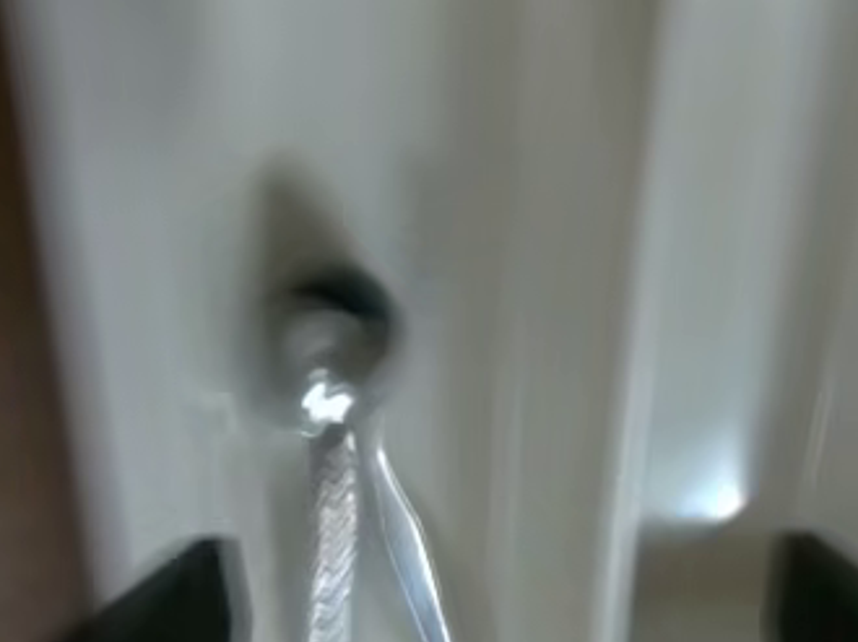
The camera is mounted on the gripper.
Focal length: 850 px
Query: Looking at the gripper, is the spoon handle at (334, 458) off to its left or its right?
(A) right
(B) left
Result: (B) left
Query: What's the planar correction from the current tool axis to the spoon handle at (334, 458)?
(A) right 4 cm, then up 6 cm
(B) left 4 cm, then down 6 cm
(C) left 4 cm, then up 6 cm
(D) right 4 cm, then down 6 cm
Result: (B) left 4 cm, then down 6 cm
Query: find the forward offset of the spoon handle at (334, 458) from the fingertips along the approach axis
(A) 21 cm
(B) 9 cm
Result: (B) 9 cm
